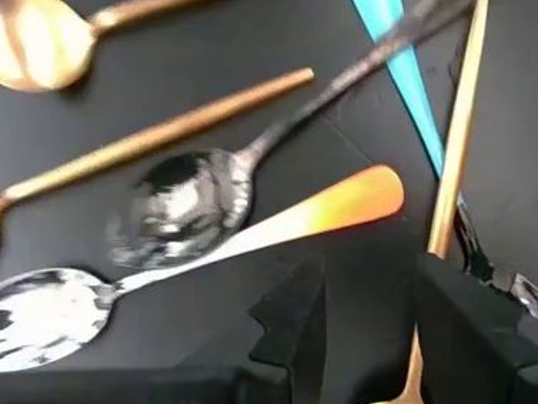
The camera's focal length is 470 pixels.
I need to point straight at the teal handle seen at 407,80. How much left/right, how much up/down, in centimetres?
right: 1.7 cm / up: 3.7 cm
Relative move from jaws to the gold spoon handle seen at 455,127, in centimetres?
right: 3.4 cm / up: 2.2 cm / forward: 6.5 cm
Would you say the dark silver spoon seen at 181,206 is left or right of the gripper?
left
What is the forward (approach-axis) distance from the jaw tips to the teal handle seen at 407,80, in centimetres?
~7.3 cm
